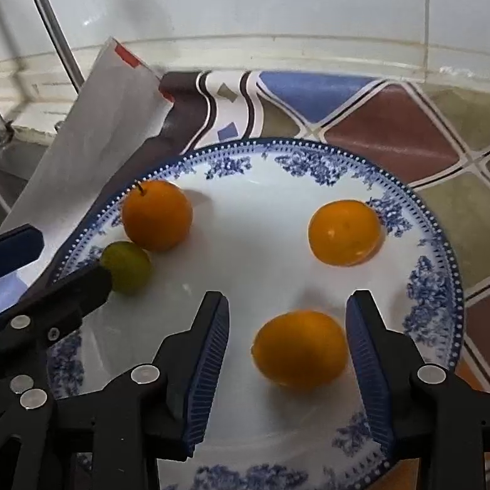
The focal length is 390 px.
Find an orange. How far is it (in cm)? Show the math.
Pixel: (345, 231)
Endpoints: (308, 238), (382, 227)
Span in the image = √((382 − 308)² + (238 − 227)²) = 75 px
Real span ≈ 3.6 cm
Distance from the camera = focal length × real span / span in the image = 390 × 3.6 / 75 = 18.7 cm
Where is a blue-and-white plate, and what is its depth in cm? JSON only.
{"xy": [279, 455], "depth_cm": 12.5}
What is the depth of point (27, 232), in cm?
15.4
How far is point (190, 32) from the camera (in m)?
0.290
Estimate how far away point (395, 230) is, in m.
0.191
